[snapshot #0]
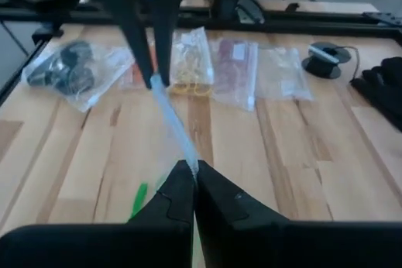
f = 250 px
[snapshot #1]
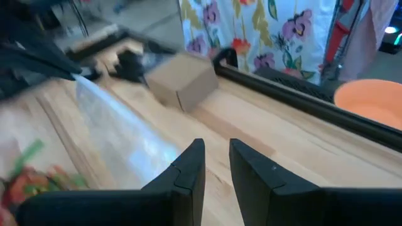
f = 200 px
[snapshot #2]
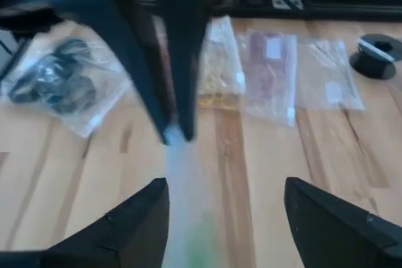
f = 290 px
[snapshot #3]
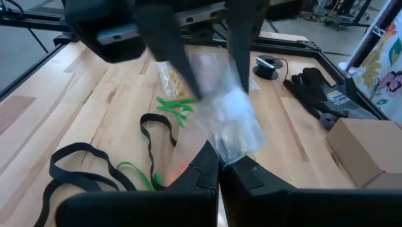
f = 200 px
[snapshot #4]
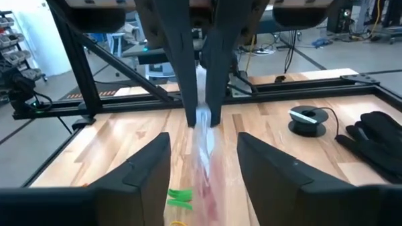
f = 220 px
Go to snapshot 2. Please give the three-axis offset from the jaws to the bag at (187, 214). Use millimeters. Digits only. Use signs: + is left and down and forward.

(+25, +114, +151)

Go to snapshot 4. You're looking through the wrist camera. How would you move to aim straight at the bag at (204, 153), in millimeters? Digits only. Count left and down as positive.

(+1, +8)

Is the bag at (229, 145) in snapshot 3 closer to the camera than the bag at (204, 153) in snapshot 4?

Yes.

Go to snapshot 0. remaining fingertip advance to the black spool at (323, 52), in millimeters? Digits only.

360

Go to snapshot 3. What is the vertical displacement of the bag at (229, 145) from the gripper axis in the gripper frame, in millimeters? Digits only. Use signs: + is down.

-10

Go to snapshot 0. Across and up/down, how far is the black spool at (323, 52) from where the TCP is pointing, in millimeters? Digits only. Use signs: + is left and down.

(-258, -26)

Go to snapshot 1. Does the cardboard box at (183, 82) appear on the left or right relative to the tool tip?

left

